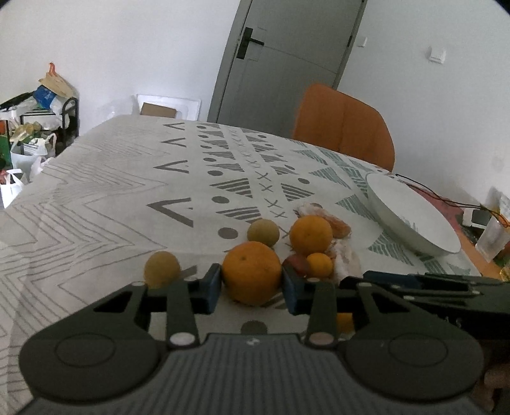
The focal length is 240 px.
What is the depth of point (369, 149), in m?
0.828
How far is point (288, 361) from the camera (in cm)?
5.1
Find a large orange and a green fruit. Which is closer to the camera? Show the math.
Large orange: at (250, 267), depth ≈ 14.3 cm
Green fruit: at (264, 231), depth ≈ 20.2 cm
Comparison: 14.3 < 20.2
Closer to the camera: large orange
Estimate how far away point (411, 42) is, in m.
0.848
